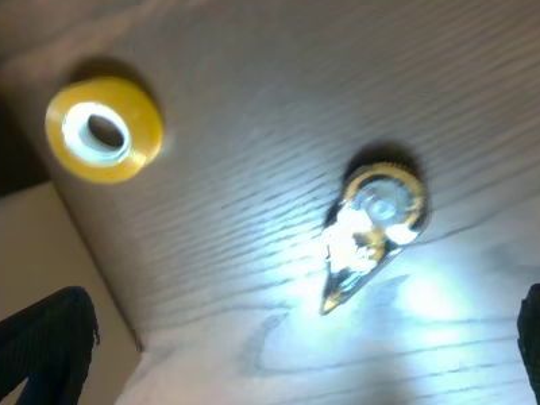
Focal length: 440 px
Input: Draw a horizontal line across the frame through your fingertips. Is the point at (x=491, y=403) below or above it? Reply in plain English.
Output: The point at (x=491, y=403) appears below the fingertips in the frame.
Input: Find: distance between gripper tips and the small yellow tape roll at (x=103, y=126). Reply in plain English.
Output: The distance from the fingertips to the small yellow tape roll at (x=103, y=126) is 19.3 centimeters.
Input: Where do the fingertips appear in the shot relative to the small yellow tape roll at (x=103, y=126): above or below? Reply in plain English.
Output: The fingertips appear below the small yellow tape roll at (x=103, y=126) in the shot.
